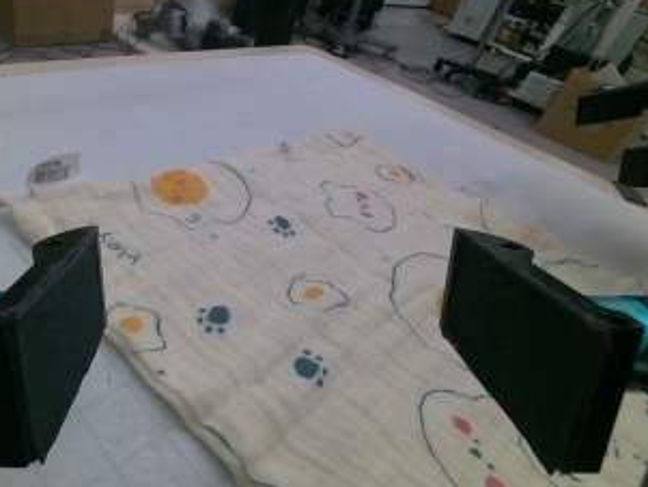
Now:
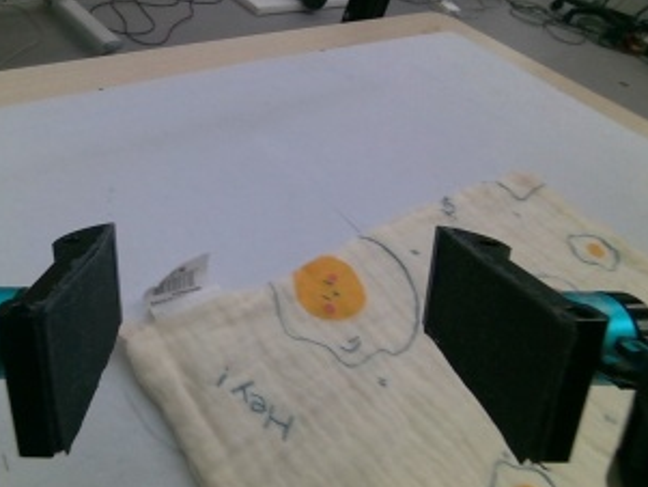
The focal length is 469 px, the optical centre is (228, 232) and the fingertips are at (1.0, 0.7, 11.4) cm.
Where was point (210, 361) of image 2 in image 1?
[76, 217]
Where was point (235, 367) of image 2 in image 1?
[97, 223]
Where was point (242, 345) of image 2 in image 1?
[104, 213]
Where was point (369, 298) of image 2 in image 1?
[211, 193]
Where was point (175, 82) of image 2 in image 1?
[67, 75]
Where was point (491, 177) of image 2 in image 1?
[322, 132]
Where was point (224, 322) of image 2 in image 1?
[91, 197]
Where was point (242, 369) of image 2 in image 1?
[103, 225]
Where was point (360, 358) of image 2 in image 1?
[198, 224]
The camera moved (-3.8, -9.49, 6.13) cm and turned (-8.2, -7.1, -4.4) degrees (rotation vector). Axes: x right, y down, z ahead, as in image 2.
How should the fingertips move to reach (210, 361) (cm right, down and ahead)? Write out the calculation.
Same point in image 1: (76, 217)
Lens distortion: small
Corrected for the turn = (76, 217) rotated by (8.2, 7.1, 4.4) degrees = (140, 141)
Parallax in y = 141 − 361 = -220 px
Pixels from centre = 141 − 232 = -91 px
Depth = (focal length × move down − pixels from centre × move ahead) / parallax = (469 × (-9.49) − (-91) × 6.13) / (-220) = (-4450.81 − (-557.83)) / (-220) = -3892.98 / (-220) = 17.7 cm
Right of the camera = (x − centre x) × depth / focal length = (210 − 228) × 17.7 / 469 = -0.7 cm
Down from the camera = (y − centre y) × depth / focal length = (361 − 232) × 17.7 / 469 = 4.9 cm
Offset = (right, down, depth) − fingertips = (-0.7, 4.9, 17.7) − (1.0, 0.7, 11.4) = (-1.7, 4.2, 6.3) cm
Between the fingers? no
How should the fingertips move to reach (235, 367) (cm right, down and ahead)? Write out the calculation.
Same point in image 1: (97, 223)
Lens distortion: small
Corrected for the turn = (97, 223) rotated by (8.2, 7.1, 4.4) degrees = (160, 149)
Parallax in y = 149 − 367 = -218 px
Pixels from centre = 149 − 232 = -83 px
Depth = (focal length × move down − pixels from centre × move ahead) / parallax = (469 × (-9.49) − (-83) × 6.13) / (-218) = (-4450.81 − (-508.79)) / (-218) = -3942.02 / (-218) = 18.1 cm
Right of the camera = (x − centre x) × depth / focal length = (235 − 228) × 18.1 / 469 = 0.3 cm
Down from the camera = (y − centre y) × depth / focal length = (367 − 232) × 18.1 / 469 = 5.2 cm
Offset = (right, down, depth) − fingertips = (0.3, 5.2, 18.1) − (1.0, 0.7, 11.4) = (-0.7, 4.5, 6.7) cm
Between the fingers? no
